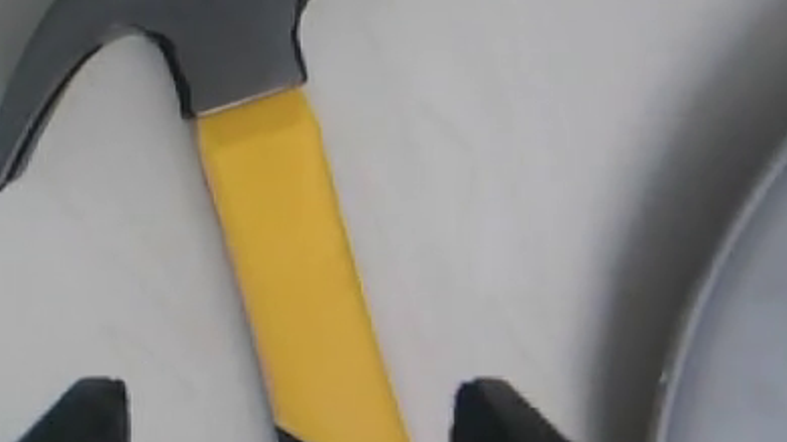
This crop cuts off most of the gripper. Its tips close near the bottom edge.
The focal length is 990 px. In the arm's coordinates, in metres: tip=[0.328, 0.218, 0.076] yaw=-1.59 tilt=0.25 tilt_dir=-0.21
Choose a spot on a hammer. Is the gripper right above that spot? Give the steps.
Hammer: pixel (291, 277)
Spot straight below the gripper: (260, 290)
Offset right in the picture ≈ 0.007 m
Offset up in the picture ≈ 0.002 m
Picture right, in the arm's axes = (cos(yaw), sin(yaw)) = (cos(-1.59), sin(-1.59)) = (-0.019, -1.000)
Picture up, in the arm's axes = (-sin(yaw), cos(yaw)) = (1.000, -0.019)
Move = offset right × picture right + offset up × picture up = 0.007 × (-0.019, -1.000) + 0.002 × (1.000, -0.019) = (0.002, -0.007) m
New position = tip + move = (0.328, 0.218) + (0.002, -0.007) = (0.330, 0.211) m
Length of the move = √(0.002² + (-0.007)²) = 0.007 m
Lined up (within 0.02 m)? 0.007 < 0.02, so yes
